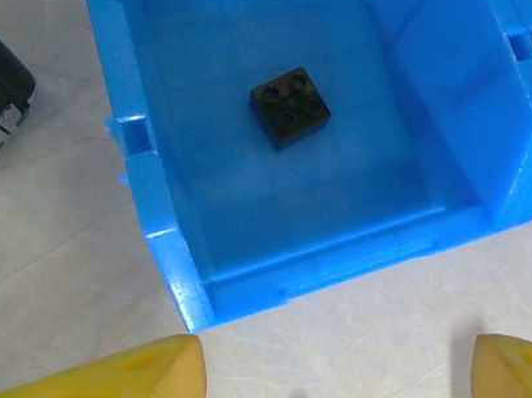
Prompt: Pretend the robot grabs the black four-hole lego at (290,108) and brings it to the blue tray at (522,34). Does the gripper carry it left or right in the frame?
Response: Right.

Prompt: For reaching the blue tray at (522,34), does the black four-hole lego at (290,108) go up or down in the picture?
Response: Up.

